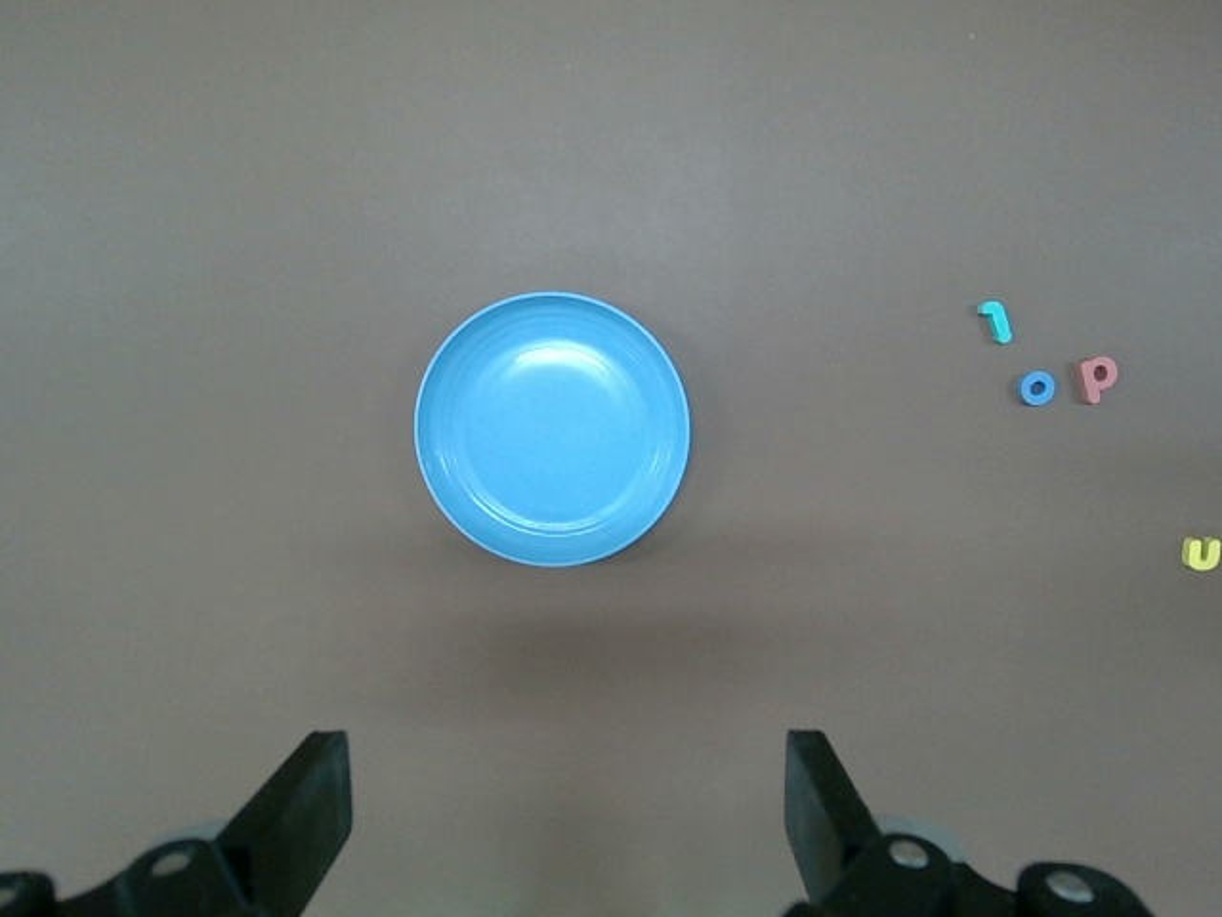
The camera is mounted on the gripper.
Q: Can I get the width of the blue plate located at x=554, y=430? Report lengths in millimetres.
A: Looks like 198 mm.
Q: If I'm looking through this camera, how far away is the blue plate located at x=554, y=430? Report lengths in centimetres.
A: Approximately 54.8 cm.
